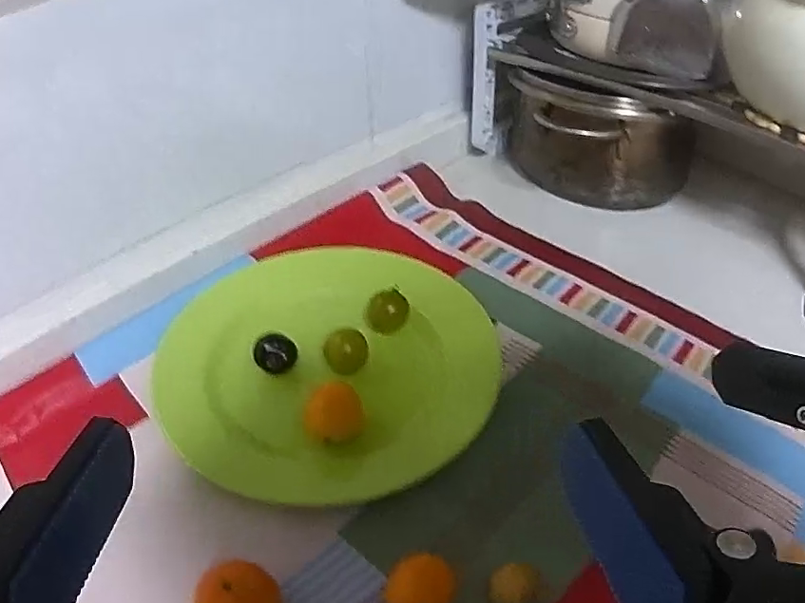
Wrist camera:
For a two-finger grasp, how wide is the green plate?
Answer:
214 millimeters.
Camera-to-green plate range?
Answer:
350 millimeters.
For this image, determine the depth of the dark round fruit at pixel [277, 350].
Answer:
354 millimeters.
